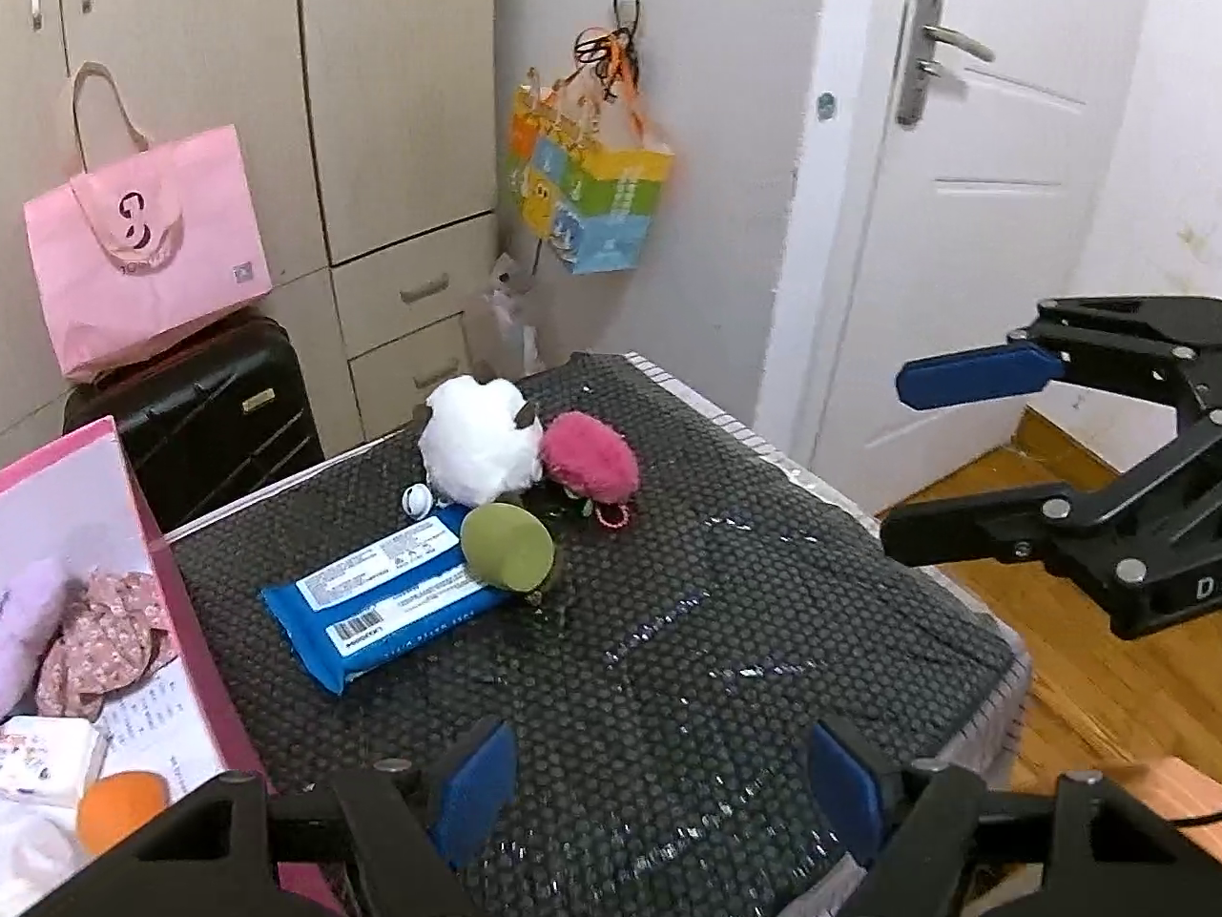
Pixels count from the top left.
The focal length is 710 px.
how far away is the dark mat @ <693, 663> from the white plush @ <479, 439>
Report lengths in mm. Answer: It's about 168mm.
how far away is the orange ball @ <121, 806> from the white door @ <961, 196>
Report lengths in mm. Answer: It's about 1175mm.
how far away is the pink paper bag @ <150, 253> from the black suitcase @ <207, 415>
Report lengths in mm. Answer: It's about 234mm.
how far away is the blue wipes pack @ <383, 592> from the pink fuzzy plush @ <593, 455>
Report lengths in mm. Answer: It's about 138mm.
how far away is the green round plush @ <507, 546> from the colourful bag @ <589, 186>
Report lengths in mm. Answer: It's about 675mm.
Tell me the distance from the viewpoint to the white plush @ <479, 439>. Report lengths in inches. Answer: The depth is 15.0in.
